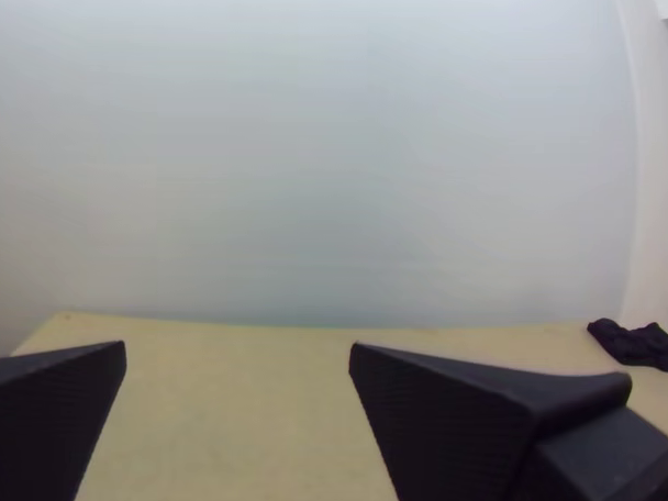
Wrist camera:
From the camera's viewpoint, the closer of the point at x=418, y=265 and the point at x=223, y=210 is the point at x=223, y=210.
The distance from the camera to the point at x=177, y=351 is 36.1 cm.
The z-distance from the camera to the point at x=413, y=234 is 65.6 cm.
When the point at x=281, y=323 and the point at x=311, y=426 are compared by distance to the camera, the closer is the point at x=311, y=426.
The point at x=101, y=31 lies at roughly 42.3 cm from the camera.
